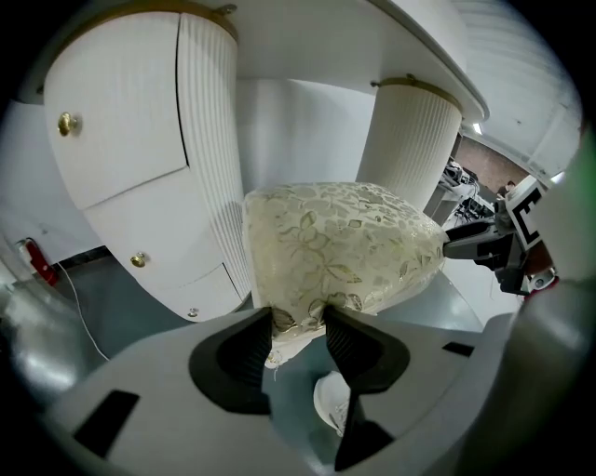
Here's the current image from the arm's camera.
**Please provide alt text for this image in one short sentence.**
Robotic grippers hold a cream-coloured patterned fabric item in front of a white piece of furniture with drawers.

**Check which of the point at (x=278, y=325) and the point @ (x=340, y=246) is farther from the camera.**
the point @ (x=340, y=246)

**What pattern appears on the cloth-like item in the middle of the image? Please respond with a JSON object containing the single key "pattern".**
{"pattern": "floral and leaf design"}

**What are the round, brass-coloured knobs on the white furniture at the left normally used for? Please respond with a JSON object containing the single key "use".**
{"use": "pulling open drawers or doors"}

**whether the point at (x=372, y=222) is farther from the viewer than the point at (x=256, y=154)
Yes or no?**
No.

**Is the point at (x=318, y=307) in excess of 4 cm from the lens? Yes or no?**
Yes.

